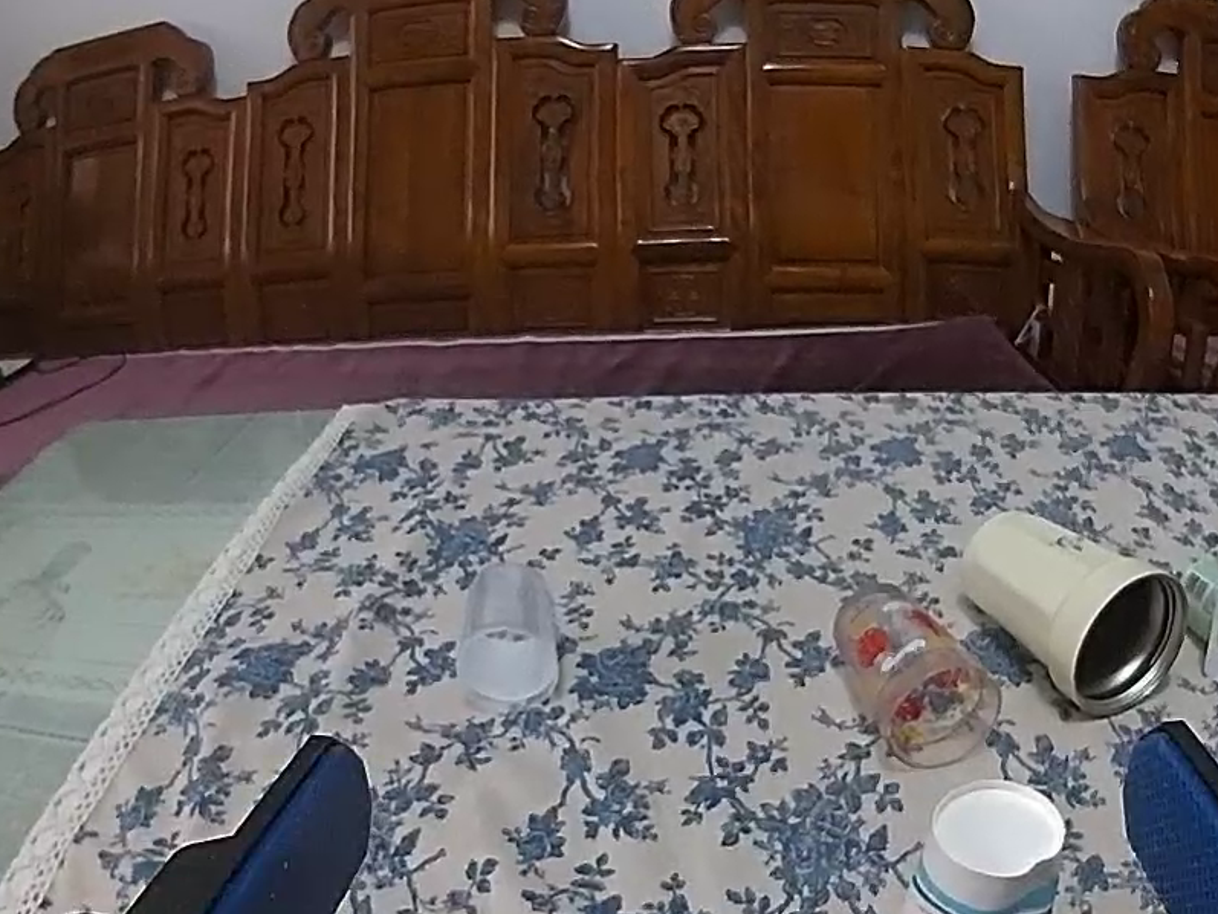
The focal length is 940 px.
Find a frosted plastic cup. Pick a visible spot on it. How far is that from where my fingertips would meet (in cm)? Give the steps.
Where the fingertips would meet: at (748, 717), depth ≈ 13.1 cm
Frosted plastic cup: at (509, 610), depth ≈ 51.4 cm
Ahead = object depth - fingertip depth = 51.4 - 13.1 = 38.3 cm
Right of the fingertips ≈ -13.5 cm
Down from the fingertips ≈ 4.3 cm
Total distance = √(ahead² + right² + down²) = √(38.3² + (-13.5)² + 4.3²) = 40.8 cm
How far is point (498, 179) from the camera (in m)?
1.53
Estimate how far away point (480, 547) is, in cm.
68.8
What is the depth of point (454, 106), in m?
1.50
